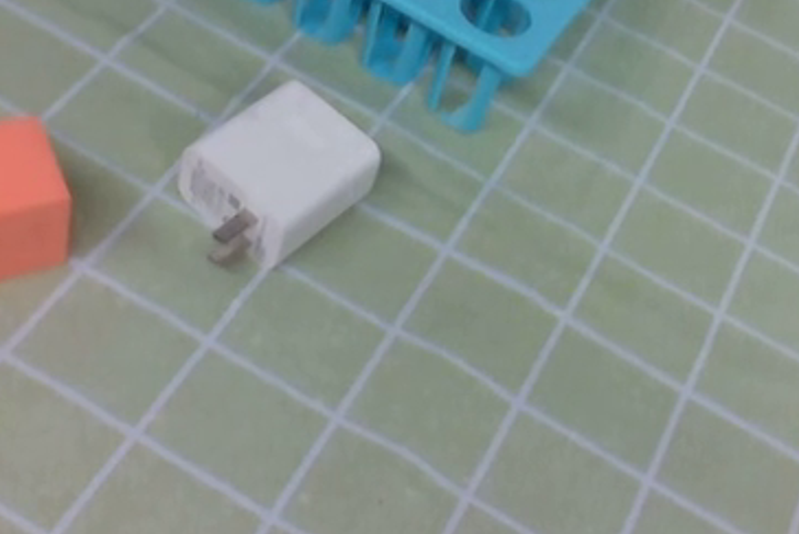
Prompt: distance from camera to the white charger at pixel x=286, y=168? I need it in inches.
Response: 17.1

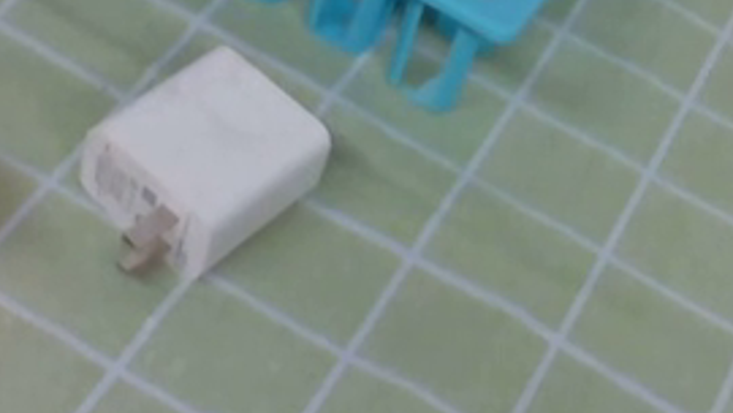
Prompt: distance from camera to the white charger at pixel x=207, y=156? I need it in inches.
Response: 17.1

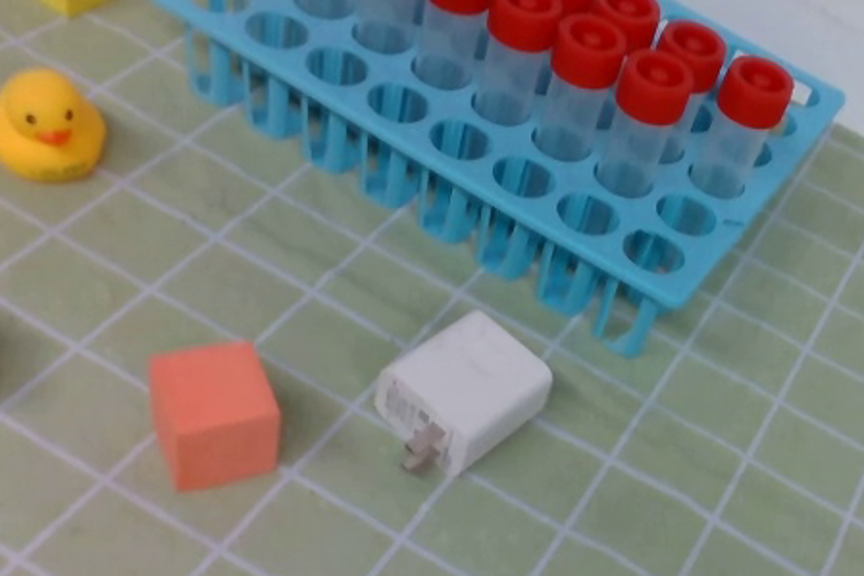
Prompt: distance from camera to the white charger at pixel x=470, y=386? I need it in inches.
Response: 17.1

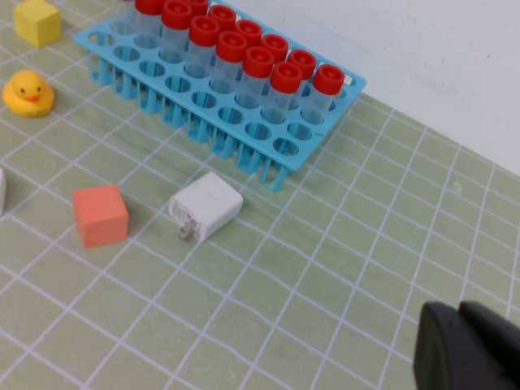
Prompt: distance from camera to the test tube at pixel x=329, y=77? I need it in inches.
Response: 18.6

